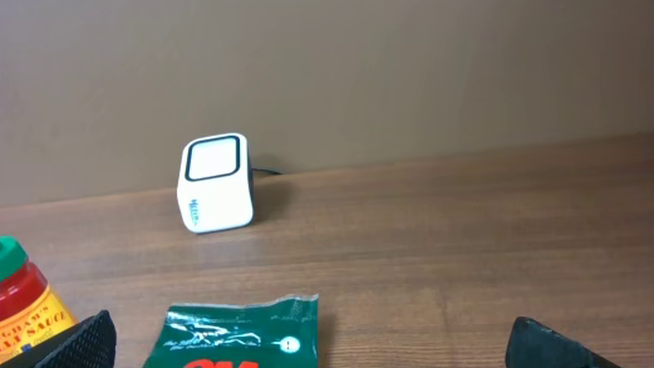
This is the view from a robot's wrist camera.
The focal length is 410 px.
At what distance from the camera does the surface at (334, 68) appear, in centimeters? approximately 56.1 centimeters
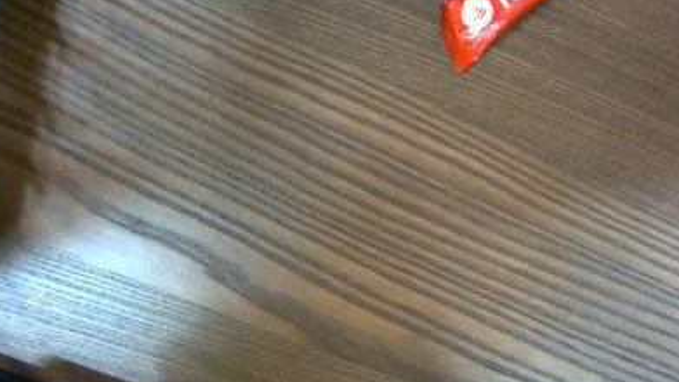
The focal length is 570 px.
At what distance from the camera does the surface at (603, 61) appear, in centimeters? approximately 28.6 centimeters
